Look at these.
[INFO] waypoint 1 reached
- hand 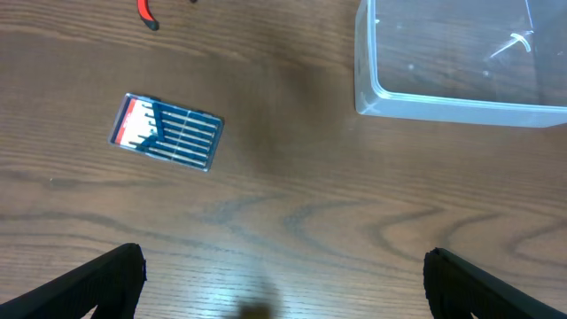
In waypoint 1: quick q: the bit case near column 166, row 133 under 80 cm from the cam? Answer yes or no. Yes
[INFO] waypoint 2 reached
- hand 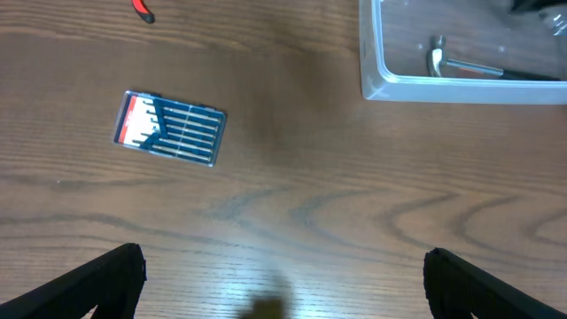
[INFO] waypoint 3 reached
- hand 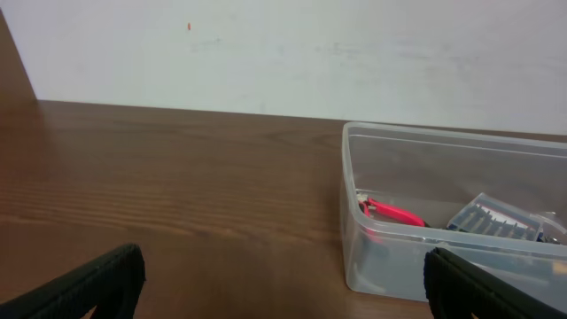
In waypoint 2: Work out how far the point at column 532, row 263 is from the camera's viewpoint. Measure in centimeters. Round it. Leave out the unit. 37
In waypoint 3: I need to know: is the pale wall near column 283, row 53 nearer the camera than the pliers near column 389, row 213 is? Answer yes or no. No
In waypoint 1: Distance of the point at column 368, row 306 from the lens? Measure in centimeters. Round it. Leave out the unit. 36
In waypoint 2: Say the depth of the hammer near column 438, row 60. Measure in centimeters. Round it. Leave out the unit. 39
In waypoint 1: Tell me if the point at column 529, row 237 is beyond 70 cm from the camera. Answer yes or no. No
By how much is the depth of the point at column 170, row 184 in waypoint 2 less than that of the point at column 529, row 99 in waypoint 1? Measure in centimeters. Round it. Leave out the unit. 7
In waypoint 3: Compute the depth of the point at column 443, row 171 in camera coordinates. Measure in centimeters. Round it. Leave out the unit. 38
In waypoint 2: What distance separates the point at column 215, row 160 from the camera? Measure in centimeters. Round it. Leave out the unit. 37
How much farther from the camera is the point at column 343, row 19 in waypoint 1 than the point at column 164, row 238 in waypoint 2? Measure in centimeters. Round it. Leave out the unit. 8
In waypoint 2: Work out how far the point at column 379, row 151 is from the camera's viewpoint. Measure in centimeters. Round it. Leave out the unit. 38
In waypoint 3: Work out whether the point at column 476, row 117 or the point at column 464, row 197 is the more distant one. point at column 476, row 117
